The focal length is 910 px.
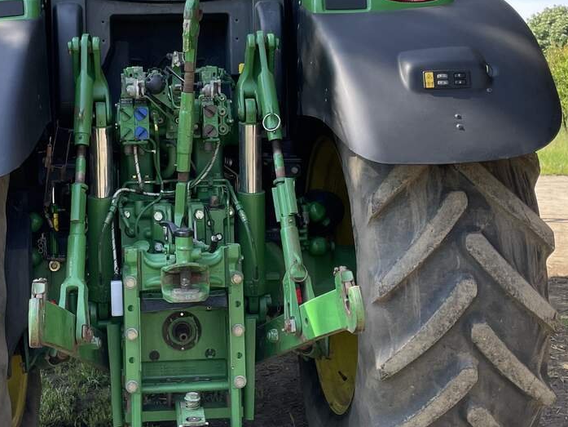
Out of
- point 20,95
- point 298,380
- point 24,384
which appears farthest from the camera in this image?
point 298,380

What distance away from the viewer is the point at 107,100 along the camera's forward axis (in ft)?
9.05

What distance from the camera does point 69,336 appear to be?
238 centimetres

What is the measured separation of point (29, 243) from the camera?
2774mm

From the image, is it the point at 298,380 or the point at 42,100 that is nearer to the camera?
the point at 42,100

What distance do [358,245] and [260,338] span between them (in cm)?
51

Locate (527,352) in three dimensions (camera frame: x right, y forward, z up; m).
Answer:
(0.64, 2.53, -0.36)

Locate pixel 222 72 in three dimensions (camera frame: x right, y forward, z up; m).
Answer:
(-0.21, 3.00, 0.47)

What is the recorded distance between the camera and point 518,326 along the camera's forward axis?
2504 millimetres

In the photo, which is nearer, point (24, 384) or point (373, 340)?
point (373, 340)

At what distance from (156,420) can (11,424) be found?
0.44 metres

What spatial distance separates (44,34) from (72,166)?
1.41ft

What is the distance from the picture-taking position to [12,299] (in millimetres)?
2587

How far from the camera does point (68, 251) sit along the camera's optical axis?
8.29ft

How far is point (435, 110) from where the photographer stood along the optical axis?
2.41 m

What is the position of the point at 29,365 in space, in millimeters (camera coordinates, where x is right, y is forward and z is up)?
(-774, 2766, -459)

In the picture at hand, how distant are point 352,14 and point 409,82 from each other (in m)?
0.37

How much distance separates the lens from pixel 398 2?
273 cm

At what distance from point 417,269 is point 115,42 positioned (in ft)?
4.53

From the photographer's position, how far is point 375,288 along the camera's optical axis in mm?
2443

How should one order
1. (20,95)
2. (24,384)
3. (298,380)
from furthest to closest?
(298,380), (24,384), (20,95)

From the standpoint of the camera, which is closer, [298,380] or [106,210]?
[106,210]

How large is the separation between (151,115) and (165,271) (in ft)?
1.86
